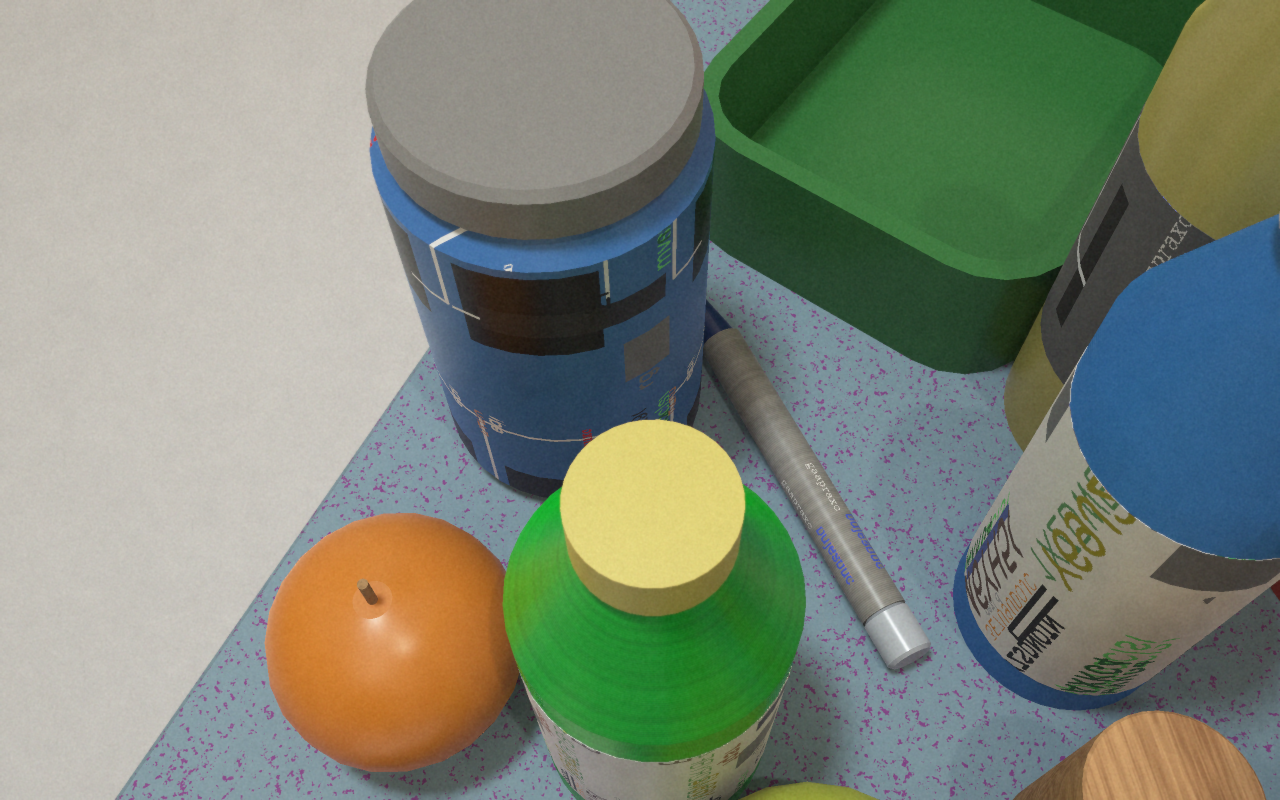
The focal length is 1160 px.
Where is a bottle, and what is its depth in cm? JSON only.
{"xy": [654, 618], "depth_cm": 19.5}
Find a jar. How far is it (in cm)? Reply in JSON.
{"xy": [549, 215], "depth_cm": 22.6}
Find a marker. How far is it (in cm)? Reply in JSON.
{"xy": [814, 496], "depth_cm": 32.5}
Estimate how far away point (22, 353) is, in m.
1.151
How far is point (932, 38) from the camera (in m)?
0.426
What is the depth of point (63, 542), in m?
1.050
